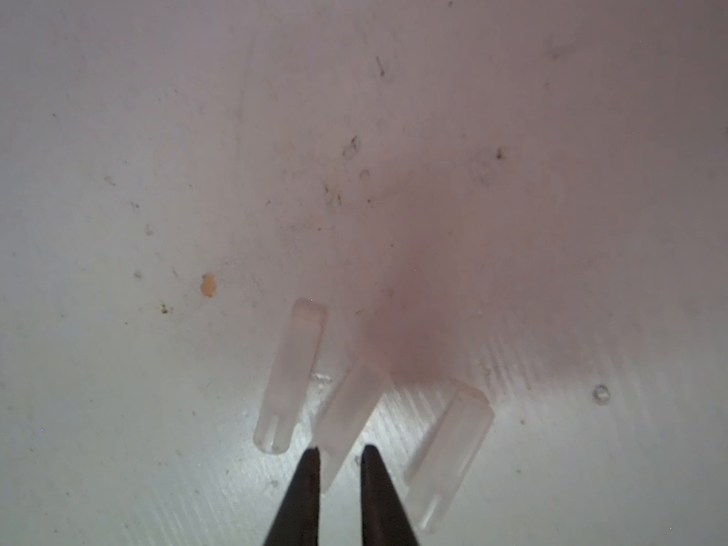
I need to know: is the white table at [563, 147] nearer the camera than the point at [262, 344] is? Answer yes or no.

yes

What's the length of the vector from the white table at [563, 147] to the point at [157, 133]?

12.3 cm

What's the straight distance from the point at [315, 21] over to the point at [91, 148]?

8.4 cm

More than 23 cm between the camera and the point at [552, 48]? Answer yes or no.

no

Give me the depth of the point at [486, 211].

10.4 cm

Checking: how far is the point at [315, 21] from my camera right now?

9.9 cm

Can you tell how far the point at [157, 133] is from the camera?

10.9 cm

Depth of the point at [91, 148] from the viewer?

11.2 cm

